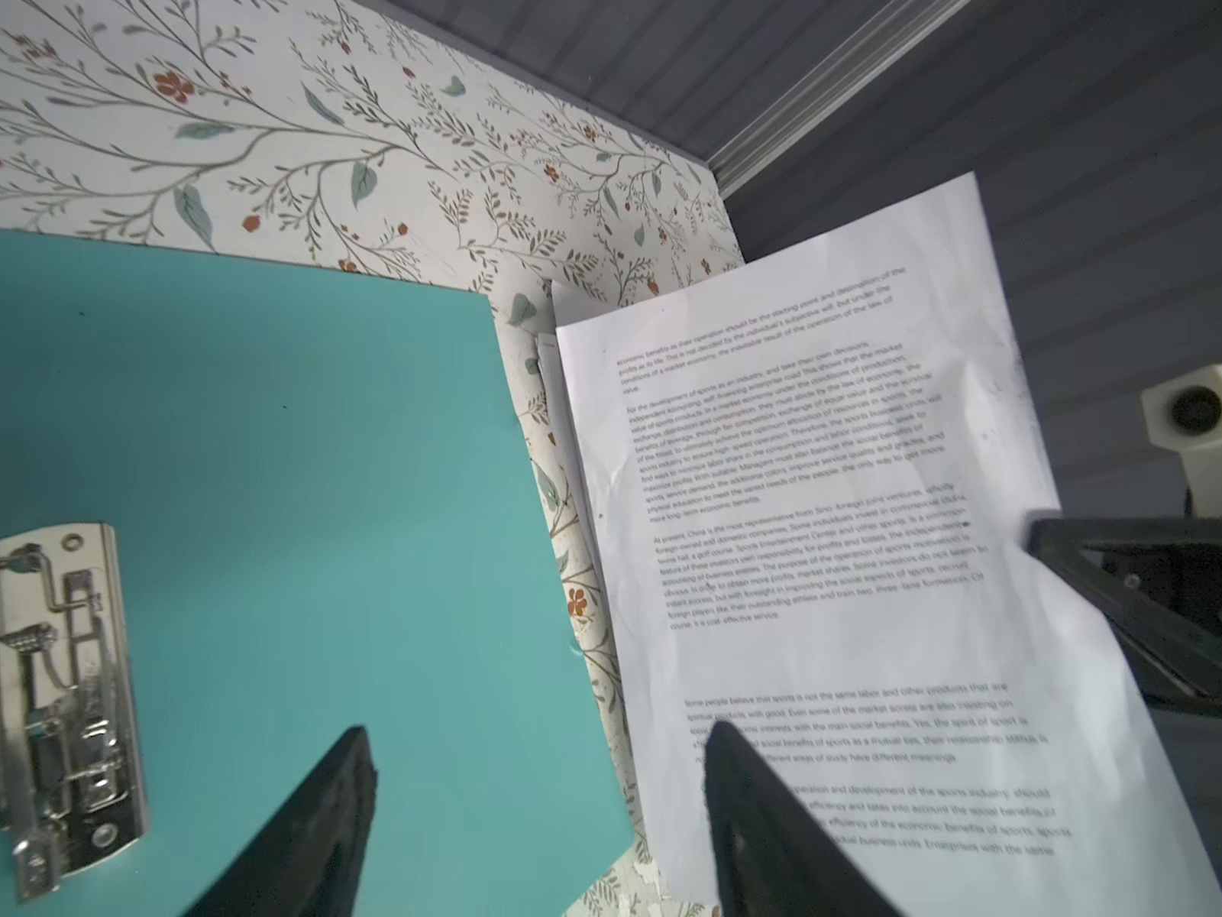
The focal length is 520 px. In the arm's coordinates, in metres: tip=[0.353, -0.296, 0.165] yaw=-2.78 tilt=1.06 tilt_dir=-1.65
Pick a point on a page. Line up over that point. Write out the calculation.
Page: pixel (809, 437)
Spot straight below the gripper: (303, 741)
Error right in the image ≈ 0.188 m
Error up in the image ≈ 0.126 m
Image right, in the arm's axes = (cos(yaw), sin(yaw)) = (cos(-2.78), sin(-2.78)) = (-0.935, -0.354)
Image up, in the arm's axes = (-sin(yaw), cos(yaw)) = (0.354, -0.935)
Move = error right * image right + error up * image up = 0.188 * (-0.935, -0.354) + 0.126 * (0.354, -0.935) = (-0.131, -0.184) m
Goal = tip + move = (0.353, -0.296) + (-0.131, -0.184) = (0.222, -0.480) m
Length of the move = sqrt((-0.131)^2 + (-0.184)^2) = 0.226 m
Lined up to begin with (within 0.02 m)? 0.226 >= 0.02, so no
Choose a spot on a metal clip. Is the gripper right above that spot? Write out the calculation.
Metal clip: pixel (66, 781)
Spot straight below the gripper: (303, 741)
Error right in the image ≈ -0.068 m
Error up in the image ≈ -0.008 m
Image right, in the arm's axes = (cos(yaw), sin(yaw)) = (cos(-2.78), sin(-2.78)) = (-0.935, -0.354)
Image up, in the arm's axes = (-sin(yaw), cos(yaw)) = (0.354, -0.935)
Move = error right * image right + error up * image up = -0.068 * (-0.935, -0.354) + (-0.008) * (0.354, -0.935) = (0.061, 0.032) m
Goal = tip + move = (0.353, -0.296) + (0.061, 0.032) = (0.414, -0.264) m
Length of the move = sqrt(0.061^2 + 0.032^2) = 0.069 m
Lined up (within 0.02 m)? 0.069 >= 0.02, so no
